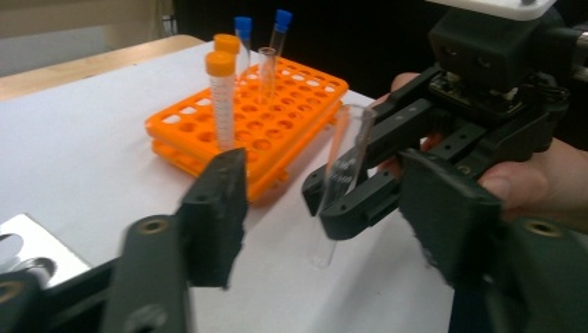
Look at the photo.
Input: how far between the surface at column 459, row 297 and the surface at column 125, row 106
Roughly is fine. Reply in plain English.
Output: It's about 41 cm.
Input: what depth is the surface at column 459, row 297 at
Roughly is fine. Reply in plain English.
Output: The depth is 24 cm.
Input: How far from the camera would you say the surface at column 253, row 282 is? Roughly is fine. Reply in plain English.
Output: 23 cm or so.
